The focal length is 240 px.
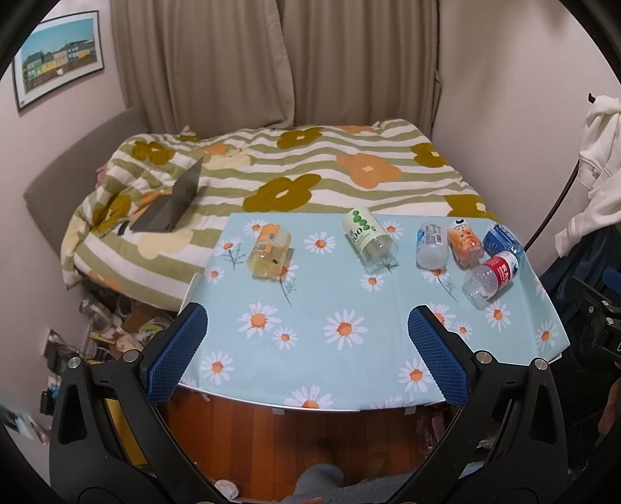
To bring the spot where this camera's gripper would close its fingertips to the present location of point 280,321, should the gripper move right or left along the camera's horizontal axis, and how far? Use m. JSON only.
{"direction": "left", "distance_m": 0.045}

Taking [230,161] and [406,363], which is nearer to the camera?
[406,363]

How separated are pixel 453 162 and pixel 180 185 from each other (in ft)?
4.641

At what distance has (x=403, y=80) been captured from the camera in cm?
128.6

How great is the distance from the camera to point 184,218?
2.824ft

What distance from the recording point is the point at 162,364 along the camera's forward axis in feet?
0.214

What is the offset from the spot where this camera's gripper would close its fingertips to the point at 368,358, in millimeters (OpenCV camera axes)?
(85, 137, 171)

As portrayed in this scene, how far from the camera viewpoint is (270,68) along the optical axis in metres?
1.164

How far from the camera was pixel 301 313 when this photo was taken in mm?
362

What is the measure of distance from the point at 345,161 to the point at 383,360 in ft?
2.914

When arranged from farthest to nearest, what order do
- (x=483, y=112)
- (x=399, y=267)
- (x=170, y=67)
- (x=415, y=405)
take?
1. (x=170, y=67)
2. (x=483, y=112)
3. (x=399, y=267)
4. (x=415, y=405)

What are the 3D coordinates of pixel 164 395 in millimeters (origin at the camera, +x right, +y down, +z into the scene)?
(-54, 59, 62)

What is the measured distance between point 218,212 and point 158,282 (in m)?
0.349

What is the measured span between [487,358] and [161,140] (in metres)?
1.647

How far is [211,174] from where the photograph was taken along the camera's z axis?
1036 mm

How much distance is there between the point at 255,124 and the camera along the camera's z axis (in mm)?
1447

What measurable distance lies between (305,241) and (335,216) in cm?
9.8

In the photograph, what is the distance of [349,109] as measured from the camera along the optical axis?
144.6 centimetres

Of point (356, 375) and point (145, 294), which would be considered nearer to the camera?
point (356, 375)

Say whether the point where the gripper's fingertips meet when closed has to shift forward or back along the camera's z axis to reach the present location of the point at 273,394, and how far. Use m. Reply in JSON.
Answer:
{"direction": "forward", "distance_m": 0.137}

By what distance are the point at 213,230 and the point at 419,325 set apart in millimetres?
786

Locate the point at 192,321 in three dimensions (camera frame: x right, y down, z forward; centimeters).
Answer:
(-5.2, 3.8, 9.3)

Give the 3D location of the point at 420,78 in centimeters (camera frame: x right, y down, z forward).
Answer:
(74.6, -106.3, 121.0)

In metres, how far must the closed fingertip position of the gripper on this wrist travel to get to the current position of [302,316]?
0.244

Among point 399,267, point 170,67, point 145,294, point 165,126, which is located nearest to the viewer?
point 399,267

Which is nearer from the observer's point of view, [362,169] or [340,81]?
[362,169]

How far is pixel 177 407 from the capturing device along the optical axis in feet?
2.553
